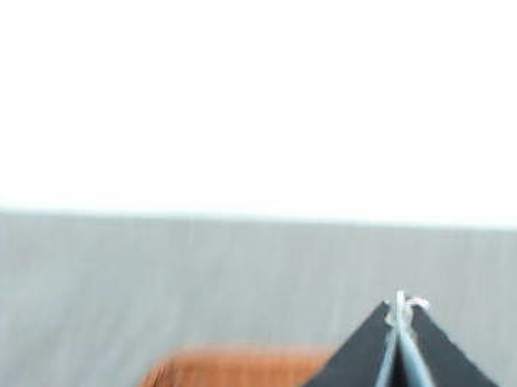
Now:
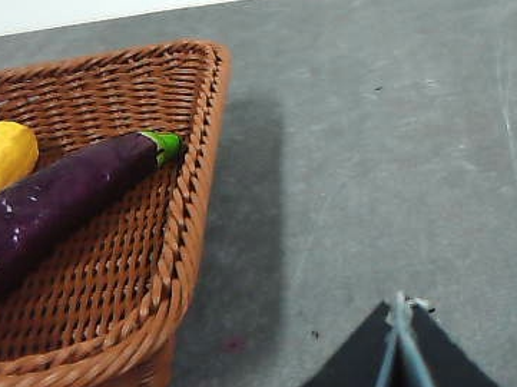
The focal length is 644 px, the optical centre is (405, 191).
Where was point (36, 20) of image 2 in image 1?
[242, 208]
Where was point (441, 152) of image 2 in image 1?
out of view
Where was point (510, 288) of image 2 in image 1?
out of view
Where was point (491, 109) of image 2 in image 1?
out of view
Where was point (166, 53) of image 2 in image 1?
hidden
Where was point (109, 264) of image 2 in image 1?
out of view
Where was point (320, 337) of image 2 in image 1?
out of view
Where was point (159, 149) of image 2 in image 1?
out of view
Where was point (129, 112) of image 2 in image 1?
out of view
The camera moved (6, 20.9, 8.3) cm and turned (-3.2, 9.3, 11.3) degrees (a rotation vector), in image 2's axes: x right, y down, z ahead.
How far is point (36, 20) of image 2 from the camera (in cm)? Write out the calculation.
In image 1: (242, 208)
Lens distortion: small
With the camera's turn undone = (242, 208) rotated by (3.2, -9.3, -11.3) degrees = (129, 216)
Parallax in y = 216 - 20 = 196 px
Pixels from centre = 216 - 191 = 25 px
Depth = (focal length * move down - pixels from centre * move ahead) / parallax = (644 * 20.9 - 25 * 8.3) / 196 = (13459.6 - 207.5) / 196 = 13252.1 / 196 = 67.6 cm
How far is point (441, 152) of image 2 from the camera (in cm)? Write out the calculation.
In image 1: out of view, so can't triangulate
Estimated depth ~ 41.0 cm
